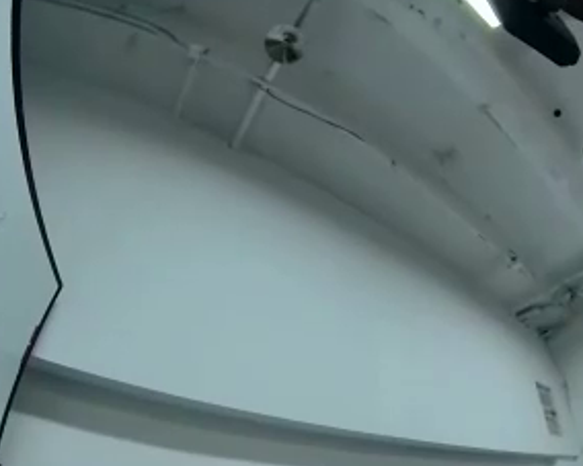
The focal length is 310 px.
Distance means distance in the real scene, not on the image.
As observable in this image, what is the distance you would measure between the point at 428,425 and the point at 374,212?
1.572 m

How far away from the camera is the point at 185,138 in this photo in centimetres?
188.8

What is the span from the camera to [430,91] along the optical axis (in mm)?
1958

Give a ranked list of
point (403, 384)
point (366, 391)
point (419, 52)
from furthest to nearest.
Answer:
point (419, 52) > point (403, 384) > point (366, 391)

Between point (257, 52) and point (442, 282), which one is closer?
point (257, 52)

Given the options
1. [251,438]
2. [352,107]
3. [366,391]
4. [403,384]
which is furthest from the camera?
[352,107]

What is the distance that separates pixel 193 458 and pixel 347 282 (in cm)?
117.6

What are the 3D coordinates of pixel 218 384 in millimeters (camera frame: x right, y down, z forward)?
(-270, 510, 984)

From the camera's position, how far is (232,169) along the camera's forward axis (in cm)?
189.7

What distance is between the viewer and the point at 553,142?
6.311ft

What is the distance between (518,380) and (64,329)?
306.1 cm

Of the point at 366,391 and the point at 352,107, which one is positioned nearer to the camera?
the point at 366,391

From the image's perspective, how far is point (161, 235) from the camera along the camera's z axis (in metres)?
1.329

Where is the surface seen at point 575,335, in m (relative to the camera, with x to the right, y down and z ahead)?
(3.452, 1.011, 2.682)

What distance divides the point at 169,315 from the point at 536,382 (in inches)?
125.51

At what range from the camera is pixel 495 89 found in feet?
6.028

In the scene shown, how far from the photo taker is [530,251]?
255.4 cm

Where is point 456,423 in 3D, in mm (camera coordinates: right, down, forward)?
(929, 1038, 1344)

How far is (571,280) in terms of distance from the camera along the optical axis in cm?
236.6

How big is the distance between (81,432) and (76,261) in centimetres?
59.5

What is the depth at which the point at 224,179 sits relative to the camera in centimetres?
179.8

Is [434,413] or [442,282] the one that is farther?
[442,282]

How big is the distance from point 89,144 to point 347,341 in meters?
1.608
